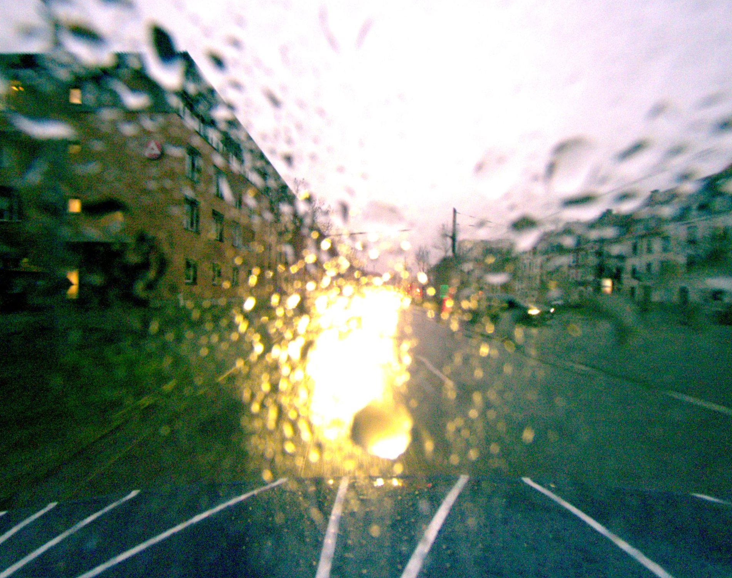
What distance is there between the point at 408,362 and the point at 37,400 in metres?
6.49

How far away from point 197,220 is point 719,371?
2443cm

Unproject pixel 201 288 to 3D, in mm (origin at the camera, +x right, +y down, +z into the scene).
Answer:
(-10947, -29, 22593)

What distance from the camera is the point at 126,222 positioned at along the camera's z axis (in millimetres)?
19172

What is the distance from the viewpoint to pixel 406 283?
67028 millimetres

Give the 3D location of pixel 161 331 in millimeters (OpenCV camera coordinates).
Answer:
(-6736, 1395, 11078)

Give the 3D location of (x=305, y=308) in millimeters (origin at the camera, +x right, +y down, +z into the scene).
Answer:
(-4827, 1530, 26819)

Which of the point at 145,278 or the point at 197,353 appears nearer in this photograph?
the point at 197,353

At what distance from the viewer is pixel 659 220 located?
2011 inches

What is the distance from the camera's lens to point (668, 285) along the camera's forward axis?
1910 inches

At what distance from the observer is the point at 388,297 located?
40.5 meters

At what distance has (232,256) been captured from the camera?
2772 cm

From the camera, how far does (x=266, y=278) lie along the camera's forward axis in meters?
37.0

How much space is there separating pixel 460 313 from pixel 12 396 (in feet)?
61.5

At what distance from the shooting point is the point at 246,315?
1872 centimetres

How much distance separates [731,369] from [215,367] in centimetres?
1093

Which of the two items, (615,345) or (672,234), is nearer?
(615,345)

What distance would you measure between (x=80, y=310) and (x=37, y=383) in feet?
53.7

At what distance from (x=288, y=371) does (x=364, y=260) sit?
178 ft

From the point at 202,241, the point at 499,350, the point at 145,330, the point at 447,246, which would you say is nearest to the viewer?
the point at 499,350

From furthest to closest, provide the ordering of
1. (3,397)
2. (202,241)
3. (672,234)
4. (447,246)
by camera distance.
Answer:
(672,234) > (447,246) > (202,241) > (3,397)

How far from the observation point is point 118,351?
7.64 m

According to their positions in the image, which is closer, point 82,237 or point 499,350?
point 499,350
